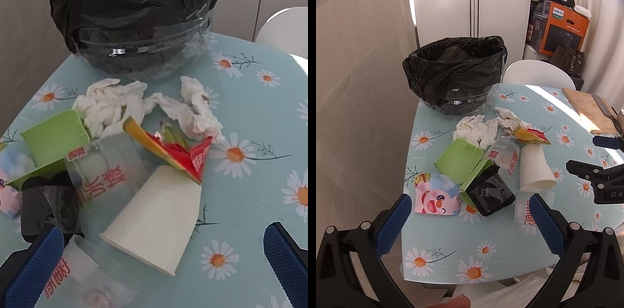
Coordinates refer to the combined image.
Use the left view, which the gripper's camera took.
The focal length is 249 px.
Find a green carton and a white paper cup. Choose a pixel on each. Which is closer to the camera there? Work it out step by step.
Green carton: at (54, 138), depth ~ 30.4 cm
White paper cup: at (157, 219), depth ~ 20.8 cm
Compare the depths: 20.8 < 30.4
Answer: white paper cup
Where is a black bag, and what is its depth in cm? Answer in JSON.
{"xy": [139, 5], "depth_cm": 23.3}
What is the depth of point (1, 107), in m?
0.528
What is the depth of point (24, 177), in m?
0.233
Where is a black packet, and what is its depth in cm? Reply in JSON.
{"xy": [48, 207], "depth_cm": 21.9}
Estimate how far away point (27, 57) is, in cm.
54.9
